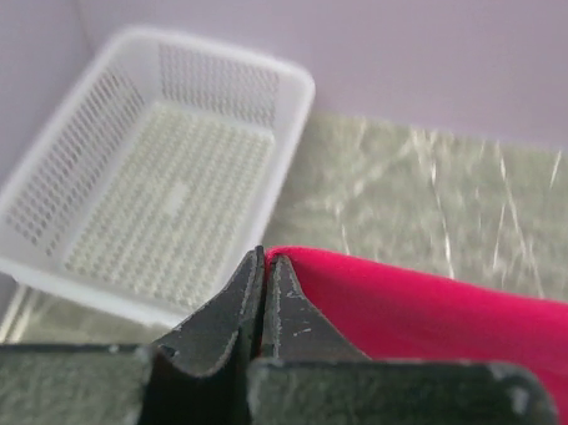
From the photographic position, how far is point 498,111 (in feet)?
2.132

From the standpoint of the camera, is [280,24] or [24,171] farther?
[280,24]

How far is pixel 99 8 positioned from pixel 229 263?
1.202 feet

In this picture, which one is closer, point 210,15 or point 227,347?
point 227,347

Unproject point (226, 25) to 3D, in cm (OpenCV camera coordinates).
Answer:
(-7.1, -23.4, 60.6)

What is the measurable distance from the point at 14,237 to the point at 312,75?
40.7 centimetres

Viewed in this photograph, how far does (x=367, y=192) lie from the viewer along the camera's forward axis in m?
0.639

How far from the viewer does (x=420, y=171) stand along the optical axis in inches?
25.96

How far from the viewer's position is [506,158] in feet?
2.215

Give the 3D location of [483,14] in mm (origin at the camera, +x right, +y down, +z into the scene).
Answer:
(221, -220, 531)

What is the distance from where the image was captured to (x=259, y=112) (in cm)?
65.6

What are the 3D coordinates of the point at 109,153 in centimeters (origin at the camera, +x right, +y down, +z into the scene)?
(-22.3, -7.5, 62.6)

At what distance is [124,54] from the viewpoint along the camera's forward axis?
0.616m

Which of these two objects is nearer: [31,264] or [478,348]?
[478,348]

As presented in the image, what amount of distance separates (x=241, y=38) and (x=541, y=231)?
0.458m

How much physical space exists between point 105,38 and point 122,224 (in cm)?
26.5

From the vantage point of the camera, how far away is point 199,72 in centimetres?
63.9

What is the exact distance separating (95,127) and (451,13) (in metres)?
0.436

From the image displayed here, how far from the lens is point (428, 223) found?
24.40 inches

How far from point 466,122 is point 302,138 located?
23.1 centimetres

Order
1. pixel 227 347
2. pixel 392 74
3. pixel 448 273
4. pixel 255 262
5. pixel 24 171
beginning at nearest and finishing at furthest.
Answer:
pixel 227 347 < pixel 255 262 < pixel 24 171 < pixel 448 273 < pixel 392 74

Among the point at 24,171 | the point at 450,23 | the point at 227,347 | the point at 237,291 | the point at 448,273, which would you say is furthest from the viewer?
the point at 448,273

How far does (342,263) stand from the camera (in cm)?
14.4
